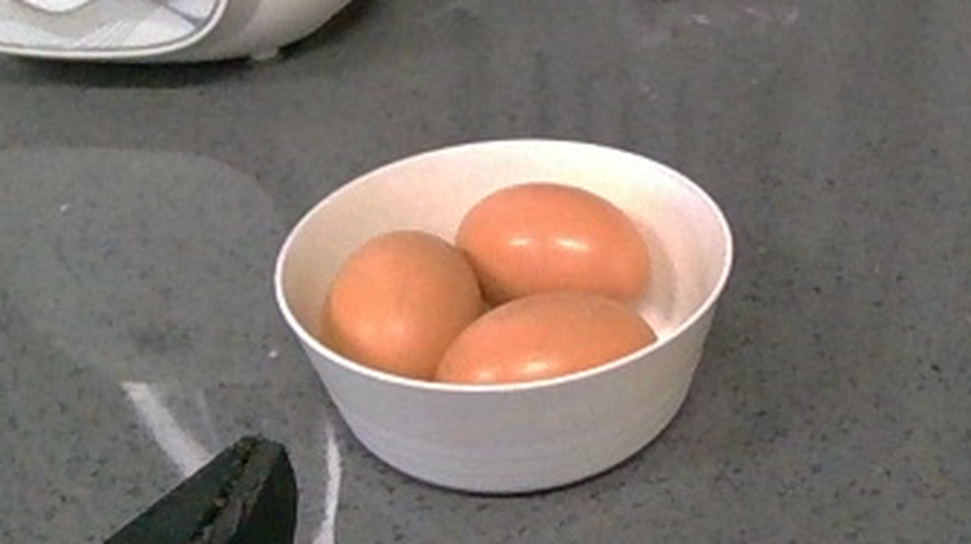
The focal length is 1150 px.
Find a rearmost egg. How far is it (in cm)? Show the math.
Location: (554, 240)
Edge pixels: (456, 243), (646, 243)
Apparent size = 646 - 456 = 190 px
True size ~ 5.4 cm
Distance = focal length * true size / apparent size = 1150 * 5.4 / 190 = 32.7 cm
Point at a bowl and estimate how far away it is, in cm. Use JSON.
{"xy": [514, 441], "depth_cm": 26.7}
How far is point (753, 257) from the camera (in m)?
0.381
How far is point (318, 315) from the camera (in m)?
0.296
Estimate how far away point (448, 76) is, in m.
0.514
